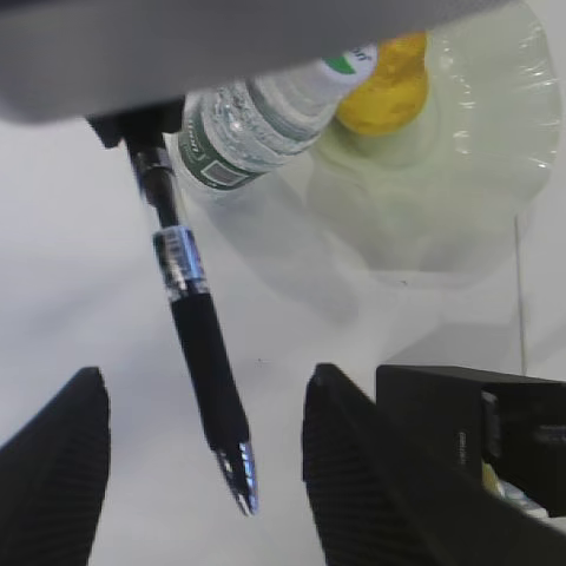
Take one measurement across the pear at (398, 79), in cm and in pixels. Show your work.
True size ≈ 7.3 cm
Opposite edges: (363, 135), (426, 38)
Size in the image = √((426 - 363)² + (135 - 38)²) = 116 px
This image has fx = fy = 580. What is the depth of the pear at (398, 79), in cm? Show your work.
Distance from the camera = focal length × true size / size in the image = 580 × 7.3 / 116 = 36.5 cm
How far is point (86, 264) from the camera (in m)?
0.368
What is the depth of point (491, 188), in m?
0.428
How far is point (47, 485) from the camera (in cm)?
7.6
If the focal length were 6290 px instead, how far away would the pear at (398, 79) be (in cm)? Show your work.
Distance from the camera = focal length × true size / size in the image = 6290 × 7.3 / 116 = 395.8 cm
